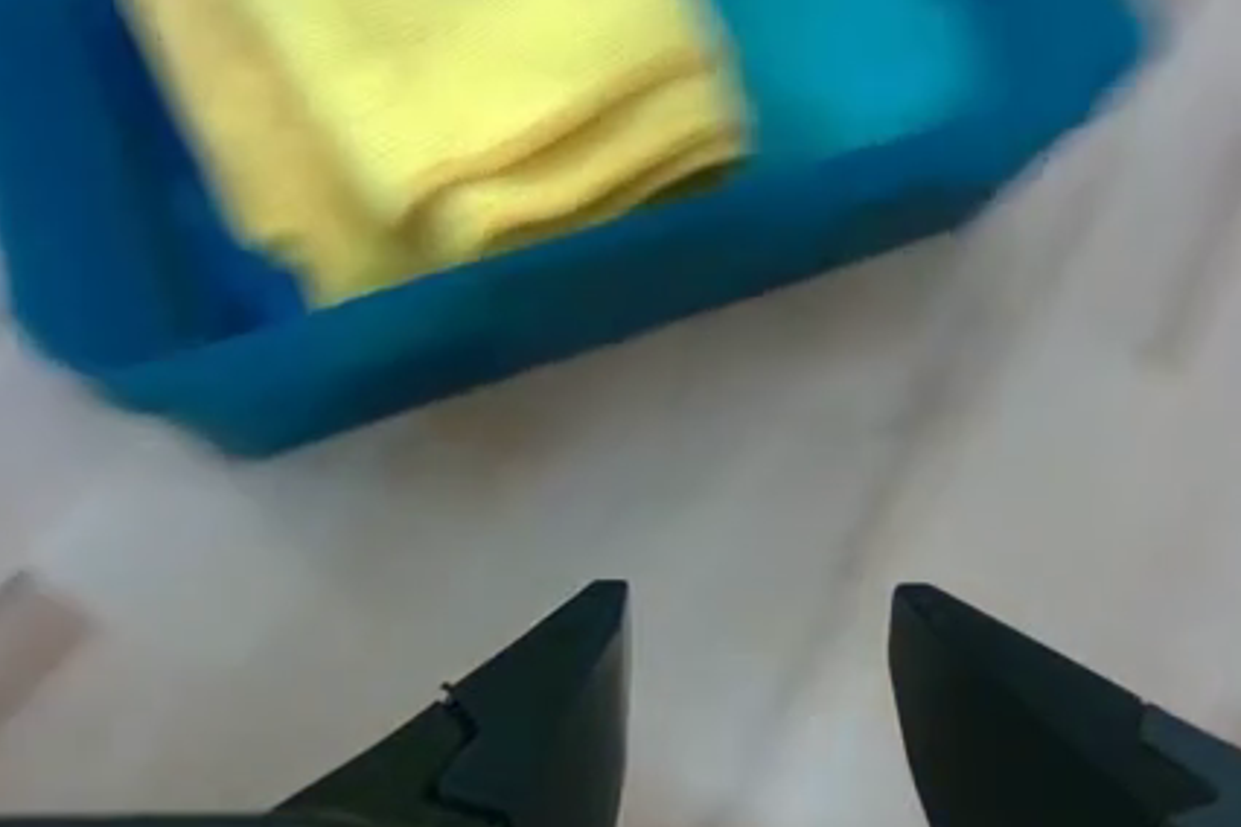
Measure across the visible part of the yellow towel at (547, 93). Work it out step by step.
Physical size: about 8.8 cm
Edge pixels: (301, 93), (738, 93)
Size in pixels = 738 - 301 = 437 px
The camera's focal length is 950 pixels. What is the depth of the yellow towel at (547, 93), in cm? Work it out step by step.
Distance = focal length * physical size / size in pixels = 950 * 8.8 / 437 = 19.1 cm
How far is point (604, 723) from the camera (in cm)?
8.6
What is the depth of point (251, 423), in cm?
20.0
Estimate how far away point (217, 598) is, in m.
0.212
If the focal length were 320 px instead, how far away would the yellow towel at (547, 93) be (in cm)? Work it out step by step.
Distance = focal length * physical size / size in pixels = 320 * 8.8 / 437 = 6.4 cm
